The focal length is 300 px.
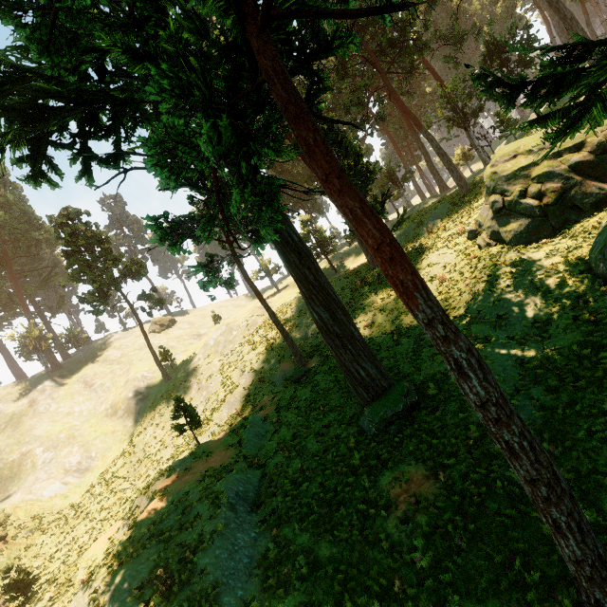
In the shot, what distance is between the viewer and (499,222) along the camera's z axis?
704 inches

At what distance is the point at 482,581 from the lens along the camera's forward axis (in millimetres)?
7223

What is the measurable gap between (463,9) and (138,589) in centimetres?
9037

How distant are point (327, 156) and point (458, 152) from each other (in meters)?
53.9

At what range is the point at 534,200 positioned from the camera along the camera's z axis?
1617cm

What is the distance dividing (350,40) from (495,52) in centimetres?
3459

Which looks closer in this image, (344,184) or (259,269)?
(344,184)

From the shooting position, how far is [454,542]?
26.8ft

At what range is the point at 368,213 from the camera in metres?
6.08

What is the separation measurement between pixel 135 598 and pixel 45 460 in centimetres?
3298

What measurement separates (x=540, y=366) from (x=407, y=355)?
248 inches

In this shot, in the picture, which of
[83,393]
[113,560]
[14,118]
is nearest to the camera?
[113,560]

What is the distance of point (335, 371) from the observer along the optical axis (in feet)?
67.2

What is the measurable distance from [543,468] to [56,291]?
3359 inches

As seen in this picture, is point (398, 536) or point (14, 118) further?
point (14, 118)

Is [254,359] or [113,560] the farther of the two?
[254,359]

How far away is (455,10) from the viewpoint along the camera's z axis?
61156mm

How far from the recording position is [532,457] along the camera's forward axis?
5641 millimetres

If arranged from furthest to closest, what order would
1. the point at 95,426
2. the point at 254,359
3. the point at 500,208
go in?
the point at 95,426 → the point at 254,359 → the point at 500,208

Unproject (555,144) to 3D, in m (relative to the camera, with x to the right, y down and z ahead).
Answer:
(3.56, -2.24, 4.29)

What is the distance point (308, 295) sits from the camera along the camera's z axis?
46.5 feet

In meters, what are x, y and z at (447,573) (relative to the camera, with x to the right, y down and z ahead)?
(3.63, 6.82, 7.68)

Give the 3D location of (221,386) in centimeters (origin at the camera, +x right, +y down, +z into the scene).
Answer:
(-849, 859, 3142)
